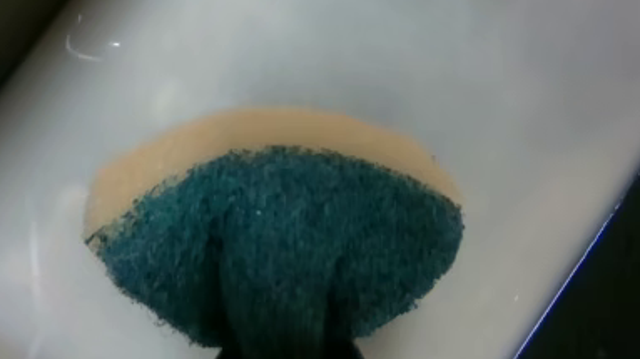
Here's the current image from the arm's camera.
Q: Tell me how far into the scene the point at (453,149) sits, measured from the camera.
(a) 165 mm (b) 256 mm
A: (a)
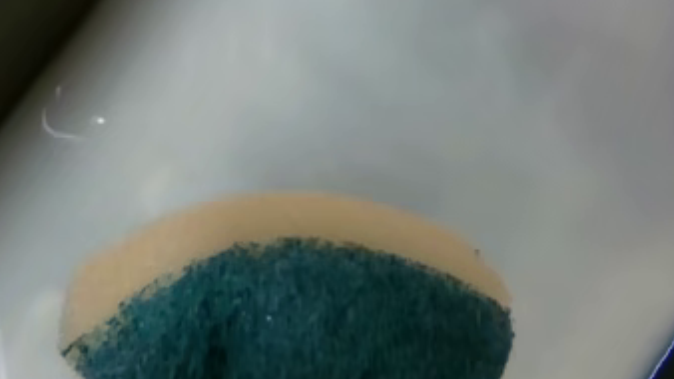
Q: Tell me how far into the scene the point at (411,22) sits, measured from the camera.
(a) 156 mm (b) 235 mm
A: (a)
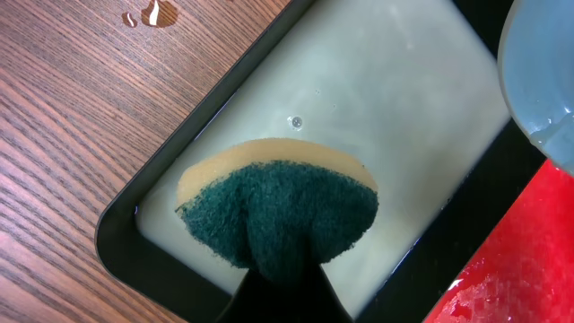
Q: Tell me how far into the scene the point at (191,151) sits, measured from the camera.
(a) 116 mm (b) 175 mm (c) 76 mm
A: (b)
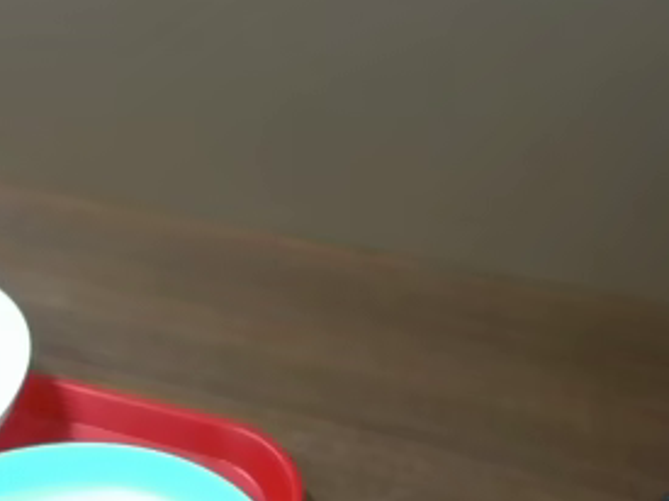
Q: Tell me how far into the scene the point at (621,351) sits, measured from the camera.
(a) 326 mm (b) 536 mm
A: (b)
